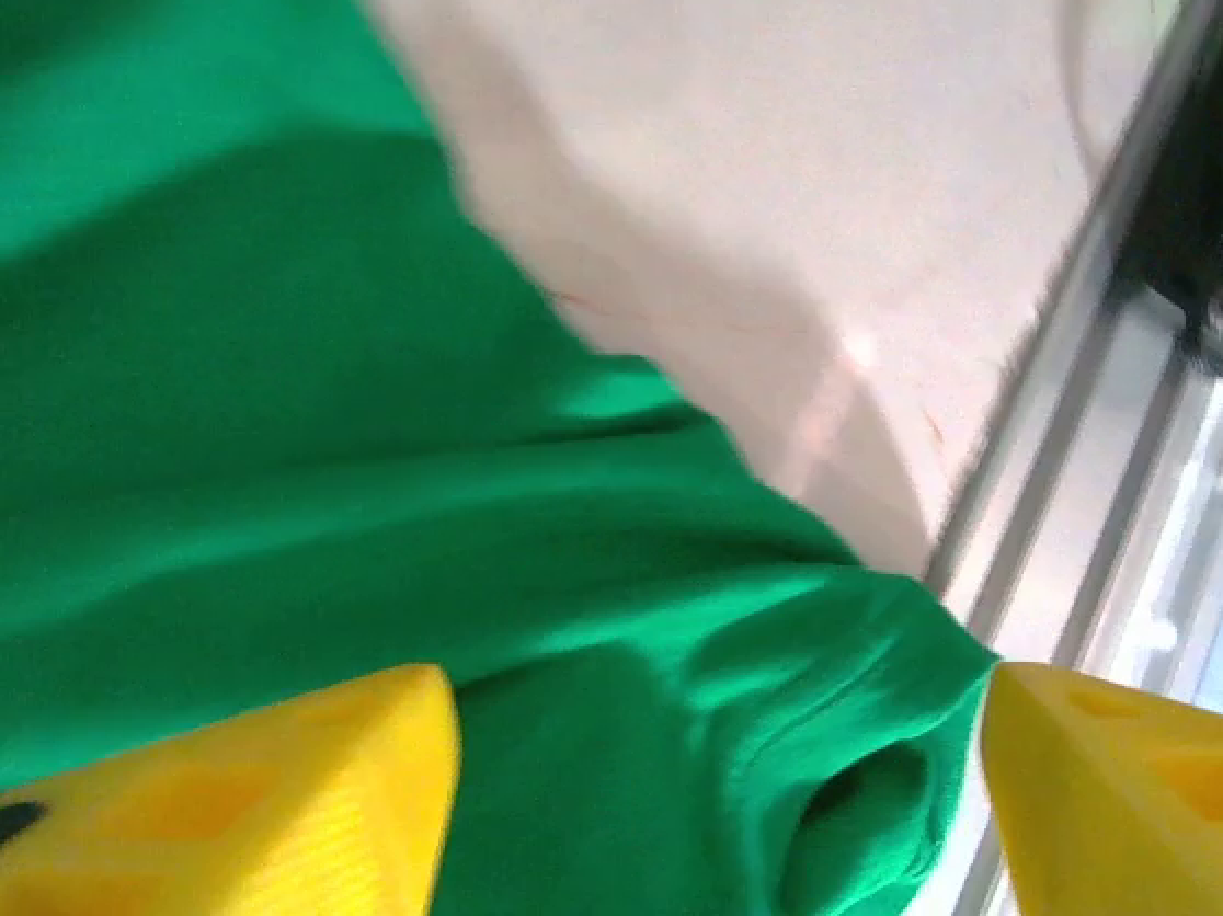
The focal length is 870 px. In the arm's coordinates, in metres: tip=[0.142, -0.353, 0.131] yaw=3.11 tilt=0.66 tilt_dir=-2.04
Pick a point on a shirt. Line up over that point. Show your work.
Shirt: at (329, 413)
Spot straight below the gripper: (588, 621)
Offset right in the picture ~ -0.051 m
Offset up in the picture ~ 0.041 m
Picture right, in the arm's axes = (cos(yaw), sin(yaw)) = (cos(3.11), sin(3.11)) = (-1.000, 0.032)
Picture up, in the arm's axes = (-sin(yaw), cos(yaw)) = (-0.032, -1.000)
Move = offset right * picture right + offset up * picture up = -0.051 * (-1.000, 0.032) + 0.041 * (-0.032, -1.000) = (0.050, -0.043) m
New position = tip + move = (0.142, -0.353) + (0.050, -0.043) = (0.192, -0.396) m
Distance to move = sqrt(0.050**2 + (-0.043)**2) = 0.066 m
Lined up before the move (within 0.02 m)? 0.066 >= 0.02, so no
